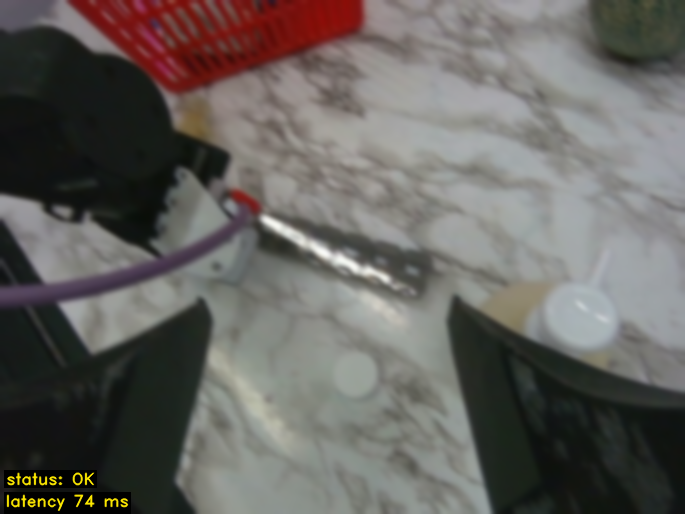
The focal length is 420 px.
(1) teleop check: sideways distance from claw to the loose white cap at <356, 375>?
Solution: Right: 1.5 centimeters.
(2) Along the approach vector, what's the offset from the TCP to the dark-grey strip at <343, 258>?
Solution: 16.4 centimeters.
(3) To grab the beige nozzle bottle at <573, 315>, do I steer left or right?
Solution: Right.
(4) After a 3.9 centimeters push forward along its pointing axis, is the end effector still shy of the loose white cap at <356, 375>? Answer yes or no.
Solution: Yes.
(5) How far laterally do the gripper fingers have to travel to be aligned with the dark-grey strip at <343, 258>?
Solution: Right: 0.5 centimeters.
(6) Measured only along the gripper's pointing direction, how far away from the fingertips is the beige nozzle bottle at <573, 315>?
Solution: 0.9 centimeters.
